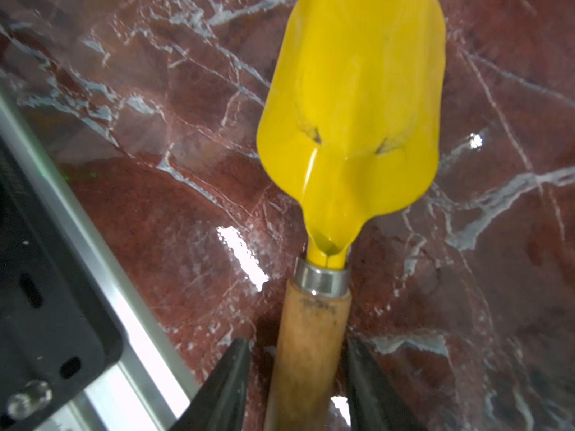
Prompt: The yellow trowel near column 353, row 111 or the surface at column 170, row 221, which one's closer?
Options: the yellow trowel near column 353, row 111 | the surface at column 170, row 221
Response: the yellow trowel near column 353, row 111

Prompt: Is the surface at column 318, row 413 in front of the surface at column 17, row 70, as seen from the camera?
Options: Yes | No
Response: Yes

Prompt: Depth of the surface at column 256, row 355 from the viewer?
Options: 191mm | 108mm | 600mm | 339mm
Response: 108mm

